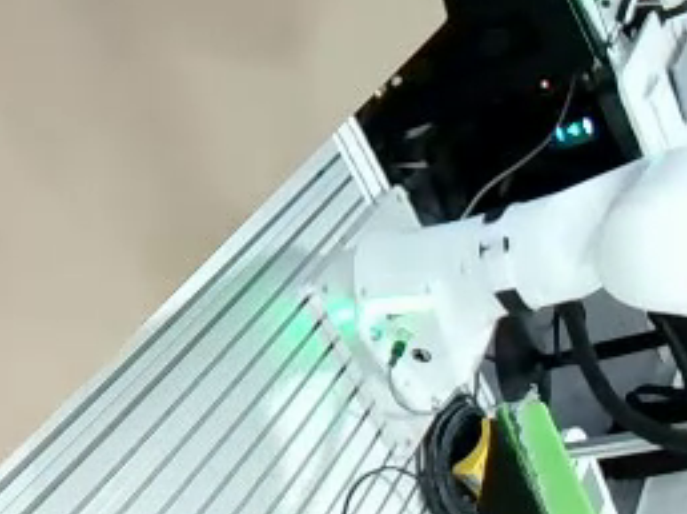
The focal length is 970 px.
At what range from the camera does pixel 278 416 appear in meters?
0.937

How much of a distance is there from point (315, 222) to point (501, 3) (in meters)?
1.189

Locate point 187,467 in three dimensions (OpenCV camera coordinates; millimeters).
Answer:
(-133, 186, 826)

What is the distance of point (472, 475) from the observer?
1148 mm

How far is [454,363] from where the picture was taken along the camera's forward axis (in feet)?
3.591

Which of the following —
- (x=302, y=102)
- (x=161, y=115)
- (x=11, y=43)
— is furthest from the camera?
(x=302, y=102)

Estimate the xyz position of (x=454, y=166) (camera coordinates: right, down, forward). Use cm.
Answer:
(29.9, -23.9, 258.3)

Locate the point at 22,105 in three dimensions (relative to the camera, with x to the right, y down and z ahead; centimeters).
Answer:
(-20.2, -9.5, 58.1)

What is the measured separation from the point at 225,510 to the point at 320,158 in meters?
0.412

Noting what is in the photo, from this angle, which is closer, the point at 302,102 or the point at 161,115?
the point at 161,115

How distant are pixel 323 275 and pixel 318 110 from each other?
0.242 m

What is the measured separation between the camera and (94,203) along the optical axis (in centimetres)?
61.4

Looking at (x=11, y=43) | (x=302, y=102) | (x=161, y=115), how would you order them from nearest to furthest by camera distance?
(x=11, y=43) < (x=161, y=115) < (x=302, y=102)

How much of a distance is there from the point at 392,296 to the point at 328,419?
0.150 meters

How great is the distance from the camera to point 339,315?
3.347 ft

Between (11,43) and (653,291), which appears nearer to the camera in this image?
(11,43)

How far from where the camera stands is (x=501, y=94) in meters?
2.172

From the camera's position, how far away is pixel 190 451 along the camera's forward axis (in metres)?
0.835

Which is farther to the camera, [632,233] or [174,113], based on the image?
[632,233]

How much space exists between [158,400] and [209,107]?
0.261 meters

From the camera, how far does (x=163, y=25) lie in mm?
704

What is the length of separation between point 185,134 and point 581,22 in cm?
146.7

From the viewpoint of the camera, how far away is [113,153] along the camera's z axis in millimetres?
634
